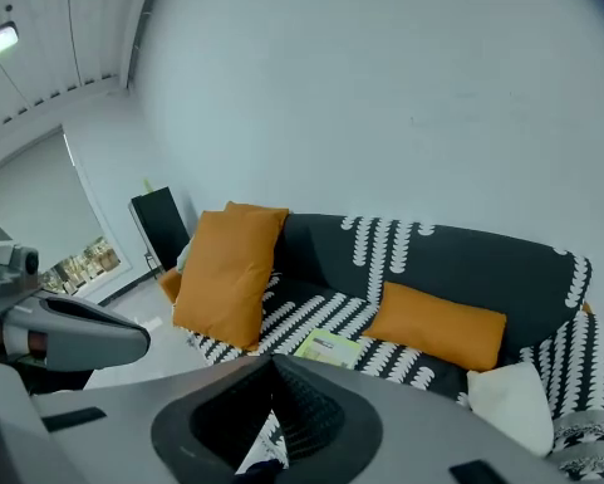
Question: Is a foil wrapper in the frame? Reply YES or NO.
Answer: NO

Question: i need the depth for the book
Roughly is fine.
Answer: The book has a depth from the camera of 48 centimeters.

